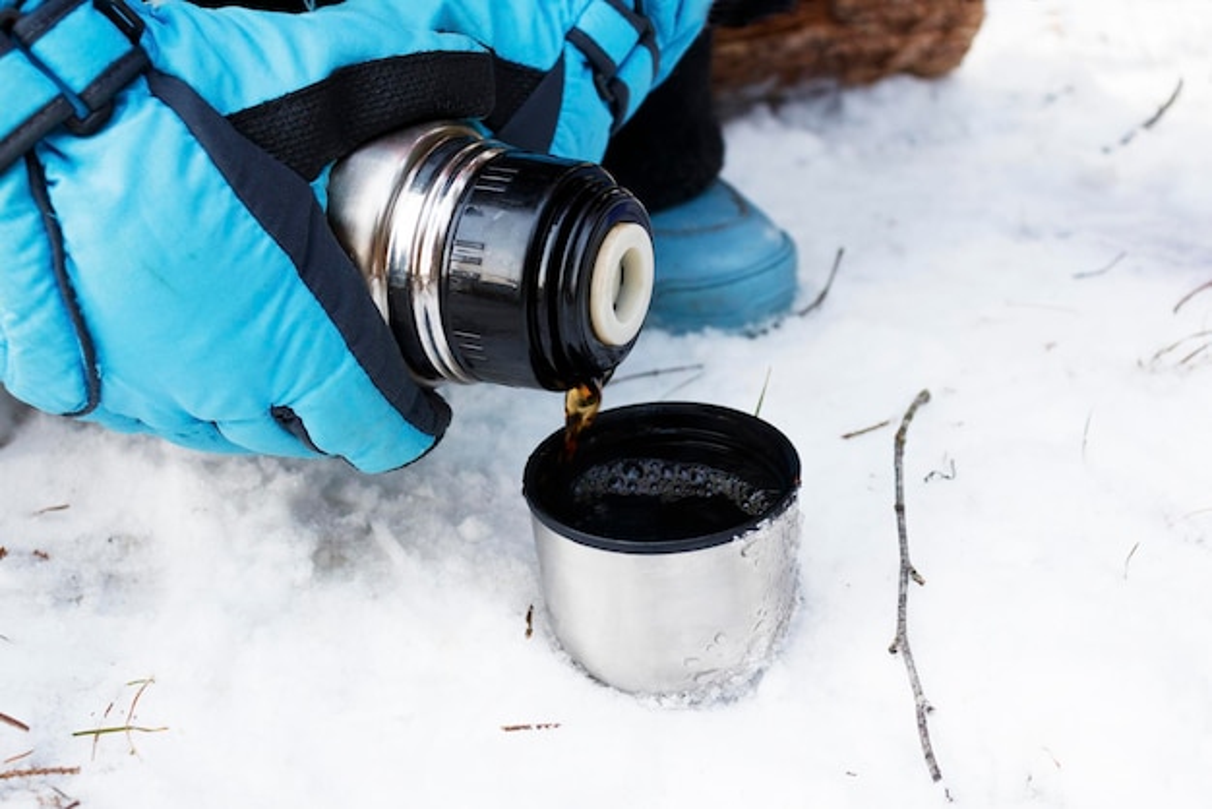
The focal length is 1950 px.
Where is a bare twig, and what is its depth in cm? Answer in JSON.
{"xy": [901, 593], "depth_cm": 54.5}
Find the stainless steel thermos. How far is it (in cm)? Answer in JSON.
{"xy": [494, 258], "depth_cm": 49.1}
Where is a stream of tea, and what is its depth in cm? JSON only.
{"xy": [579, 413], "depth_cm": 54.4}
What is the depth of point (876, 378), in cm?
66.2
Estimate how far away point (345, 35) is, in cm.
51.0
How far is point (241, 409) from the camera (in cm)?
51.0
